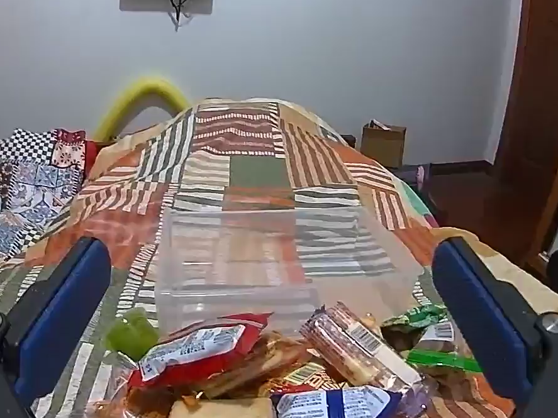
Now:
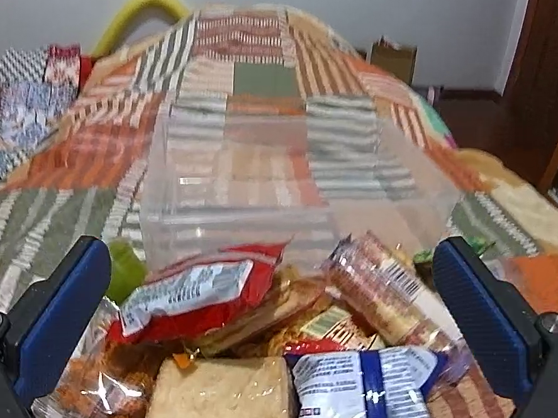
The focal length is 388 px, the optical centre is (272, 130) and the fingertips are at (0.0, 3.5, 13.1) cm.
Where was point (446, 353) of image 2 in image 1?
[401, 394]
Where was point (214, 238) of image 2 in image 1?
[214, 310]
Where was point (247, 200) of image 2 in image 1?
[242, 279]
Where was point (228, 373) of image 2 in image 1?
[225, 409]
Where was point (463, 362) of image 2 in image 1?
[420, 402]
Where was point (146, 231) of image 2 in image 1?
[158, 304]
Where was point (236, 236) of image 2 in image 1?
[233, 308]
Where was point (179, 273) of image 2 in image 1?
[186, 335]
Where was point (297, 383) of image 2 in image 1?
[279, 415]
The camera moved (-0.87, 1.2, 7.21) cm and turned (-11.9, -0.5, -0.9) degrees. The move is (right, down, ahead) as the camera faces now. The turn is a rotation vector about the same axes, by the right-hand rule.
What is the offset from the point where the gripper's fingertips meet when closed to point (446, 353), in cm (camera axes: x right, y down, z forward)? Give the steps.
Same point in image 1: (401, 394)
Lens distortion: too large to triangulate
Depth by eye ≈ 17.2 cm
Right of the camera ≈ 9.6 cm
Down from the camera ≈ 12.3 cm
From the fingertips = (right, down, depth) - fingertips = (9.6, 12.3, 17.2) - (0.0, 3.5, 13.1) = (9.6, 8.8, 4.1) cm
Is that point where the fingertips would close? no
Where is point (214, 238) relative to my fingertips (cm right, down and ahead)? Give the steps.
Same point in image 1: (214, 310)
Lens distortion: too large to triangulate
Depth by eye ≈ 27.0 cm
Right of the camera ≈ -4.2 cm
Down from the camera ≈ 7.8 cm
From the fingertips = (right, down, depth) - fingertips = (-4.2, 7.8, 27.0) - (0.0, 3.5, 13.1) = (-4.2, 4.3, 13.9) cm
Is that point where the fingertips would close? no
